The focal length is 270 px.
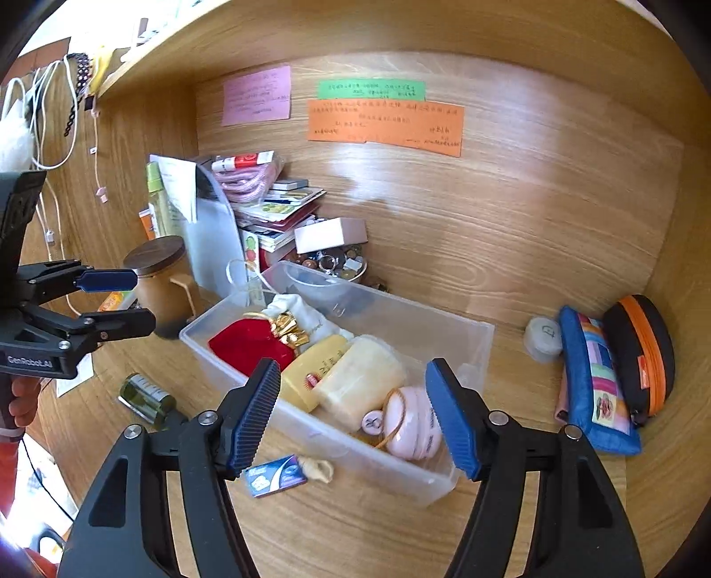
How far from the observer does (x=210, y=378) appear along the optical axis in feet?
0.82

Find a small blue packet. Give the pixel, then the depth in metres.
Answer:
[276, 480], 0.180 metres

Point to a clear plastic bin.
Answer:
(311,427)

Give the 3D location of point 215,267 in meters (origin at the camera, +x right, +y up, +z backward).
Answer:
(-0.200, 0.041, -0.368)

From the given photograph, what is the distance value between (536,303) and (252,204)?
0.40 m

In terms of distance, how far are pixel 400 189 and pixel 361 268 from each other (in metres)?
0.12

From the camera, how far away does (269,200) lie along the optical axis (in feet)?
1.09

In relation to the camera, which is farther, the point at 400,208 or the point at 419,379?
the point at 400,208

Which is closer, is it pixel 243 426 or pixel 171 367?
pixel 243 426

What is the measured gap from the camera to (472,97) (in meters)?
0.23

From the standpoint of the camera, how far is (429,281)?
375mm

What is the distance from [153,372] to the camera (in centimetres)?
26.1

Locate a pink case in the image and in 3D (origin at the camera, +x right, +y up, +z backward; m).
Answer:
[413, 427], at (0.043, -0.092, -0.172)

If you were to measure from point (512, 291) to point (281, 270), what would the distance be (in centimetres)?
30.5

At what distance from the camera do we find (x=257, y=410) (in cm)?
8.2

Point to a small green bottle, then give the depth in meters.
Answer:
(147, 398), 0.192 meters

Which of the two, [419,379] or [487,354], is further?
[419,379]

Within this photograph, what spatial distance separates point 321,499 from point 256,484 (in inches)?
2.12

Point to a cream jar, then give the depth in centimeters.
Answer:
[360, 378], 21.0 centimeters

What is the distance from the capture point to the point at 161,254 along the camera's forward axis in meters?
0.27

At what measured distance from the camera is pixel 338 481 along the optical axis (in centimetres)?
19.0

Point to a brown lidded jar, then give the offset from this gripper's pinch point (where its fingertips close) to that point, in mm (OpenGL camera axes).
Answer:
(160,276), offset (-218, 58, -129)

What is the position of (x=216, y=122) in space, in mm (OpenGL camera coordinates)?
(-241, 308, -374)
